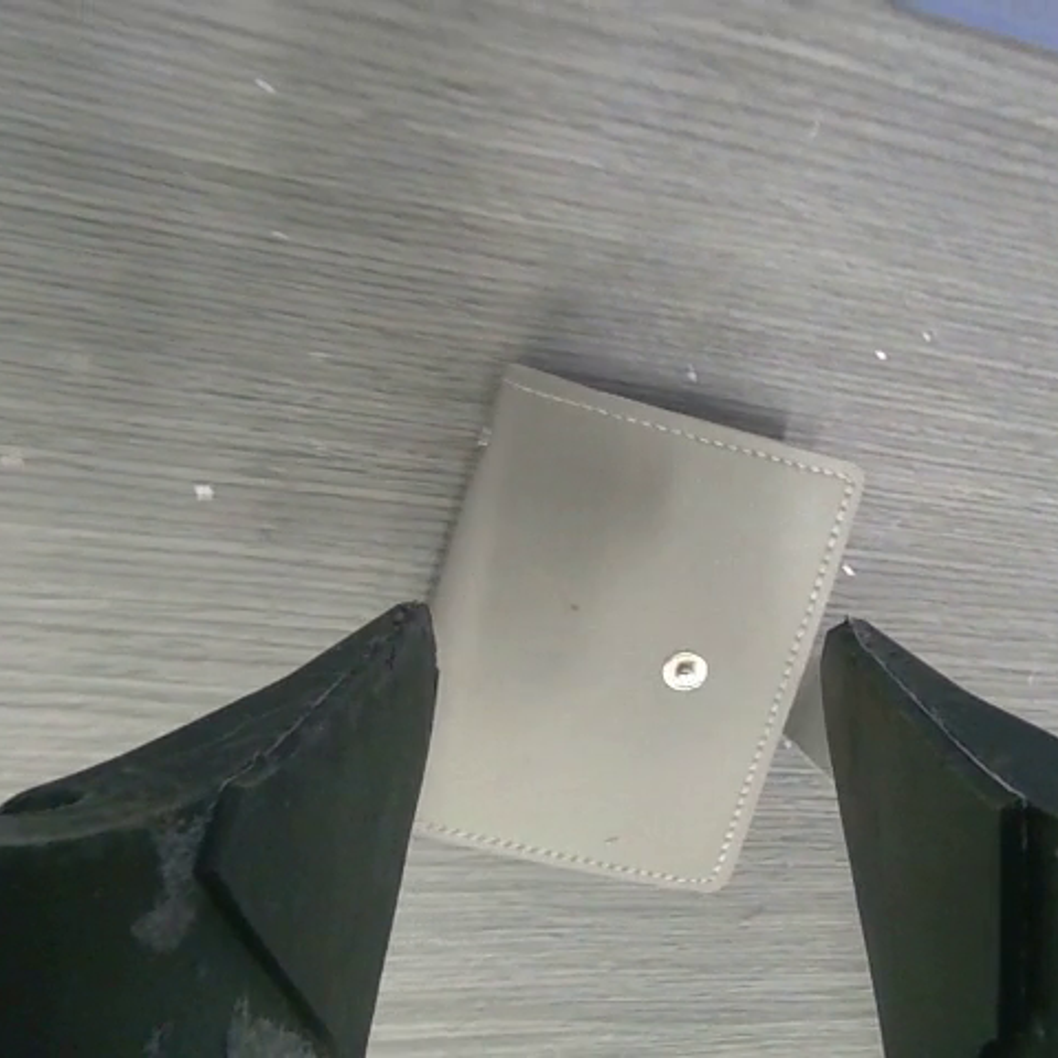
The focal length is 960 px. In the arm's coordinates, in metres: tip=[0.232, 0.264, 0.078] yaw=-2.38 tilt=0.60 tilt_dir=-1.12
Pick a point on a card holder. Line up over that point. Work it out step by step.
Card holder: at (651, 534)
Going straight down, the gripper lands at: (580, 538)
Gap right in the image: about 0.015 m
Gap up in the image: about 0.001 m
Image right, in the arm's axes = (cos(yaw), sin(yaw)) = (cos(-2.38), sin(-2.38)) = (-0.724, -0.690)
Image up, in the arm's axes = (-sin(yaw), cos(yaw)) = (0.690, -0.724)
Move = gap right * image right + gap up * image up = 0.015 * (-0.724, -0.690) + 0.001 * (0.690, -0.724) = (-0.010, -0.011) m
New position = tip + move = (0.232, 0.264) + (-0.010, -0.011) = (0.222, 0.253) m
Length of the move = sqrt((-0.010)^2 + (-0.011)^2) = 0.015 m
Lined up to begin with (within 0.02 m)? 0.015 < 0.02, so yes
